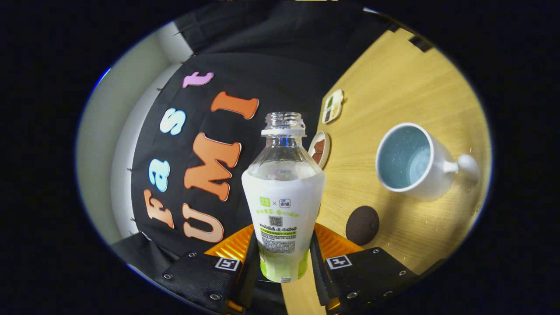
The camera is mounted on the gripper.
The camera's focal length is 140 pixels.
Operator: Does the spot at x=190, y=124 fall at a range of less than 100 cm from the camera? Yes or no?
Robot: Yes.
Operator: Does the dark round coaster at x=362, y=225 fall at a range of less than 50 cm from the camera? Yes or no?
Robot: Yes.
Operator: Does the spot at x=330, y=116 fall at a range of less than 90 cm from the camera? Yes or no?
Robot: Yes.
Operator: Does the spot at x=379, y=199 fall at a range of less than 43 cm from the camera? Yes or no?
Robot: Yes.
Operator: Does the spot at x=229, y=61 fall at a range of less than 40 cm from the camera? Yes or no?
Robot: No.
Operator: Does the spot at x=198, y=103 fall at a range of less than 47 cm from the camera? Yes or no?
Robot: No.
